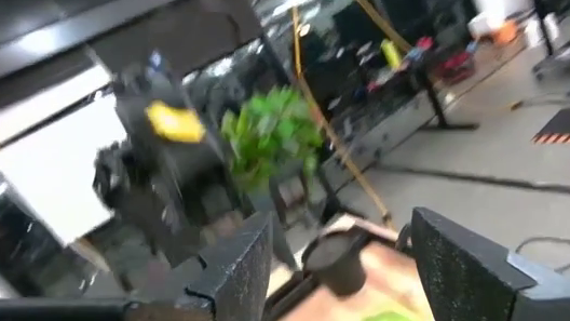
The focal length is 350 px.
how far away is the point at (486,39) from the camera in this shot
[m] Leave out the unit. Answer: 4.53
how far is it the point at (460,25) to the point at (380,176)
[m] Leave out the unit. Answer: 2.57
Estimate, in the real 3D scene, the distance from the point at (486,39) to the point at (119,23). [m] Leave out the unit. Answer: 4.42
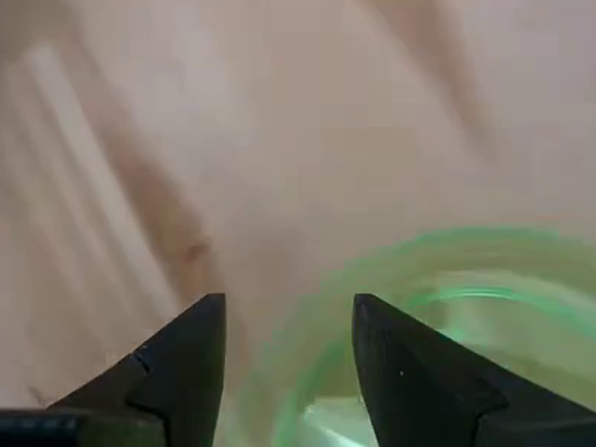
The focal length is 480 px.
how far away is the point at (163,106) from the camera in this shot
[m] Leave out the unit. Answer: 0.16
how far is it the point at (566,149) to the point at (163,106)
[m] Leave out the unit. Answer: 0.13
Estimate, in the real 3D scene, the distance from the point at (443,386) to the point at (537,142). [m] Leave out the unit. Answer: 0.12
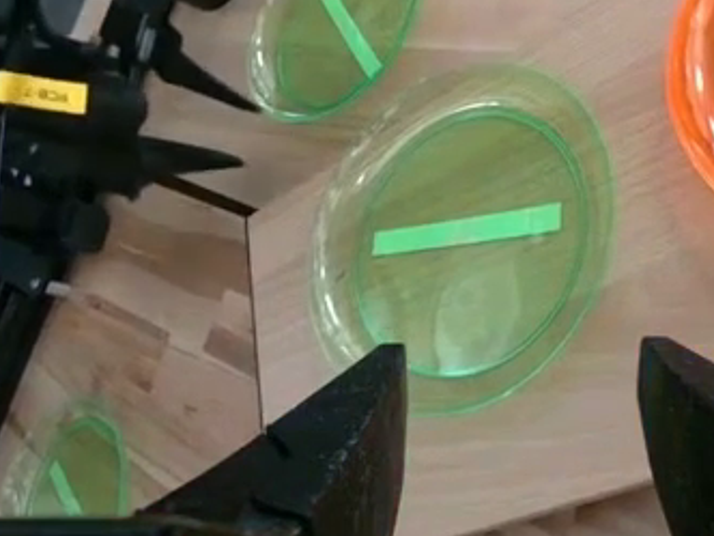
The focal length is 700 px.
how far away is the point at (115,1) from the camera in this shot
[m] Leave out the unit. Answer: 0.40
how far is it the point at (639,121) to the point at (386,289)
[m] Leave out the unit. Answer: 0.14
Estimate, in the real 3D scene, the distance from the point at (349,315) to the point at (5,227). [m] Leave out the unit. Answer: 0.40
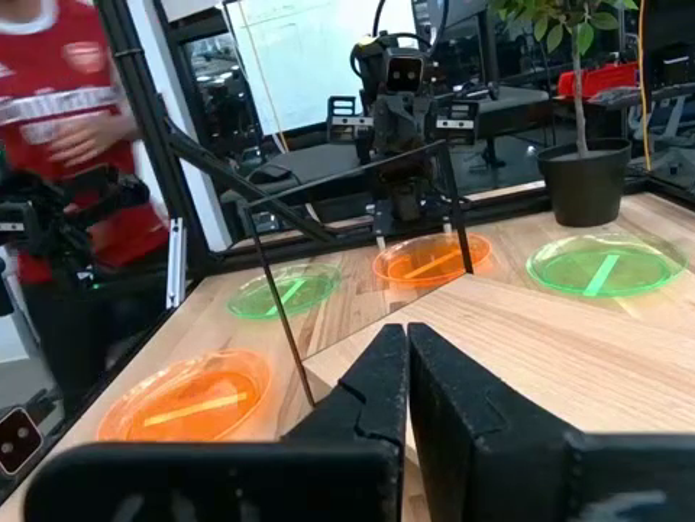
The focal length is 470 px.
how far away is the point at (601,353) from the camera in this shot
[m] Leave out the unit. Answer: 0.31
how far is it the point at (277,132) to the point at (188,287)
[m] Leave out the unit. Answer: 2.96
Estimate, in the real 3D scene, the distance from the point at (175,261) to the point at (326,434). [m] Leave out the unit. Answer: 0.75
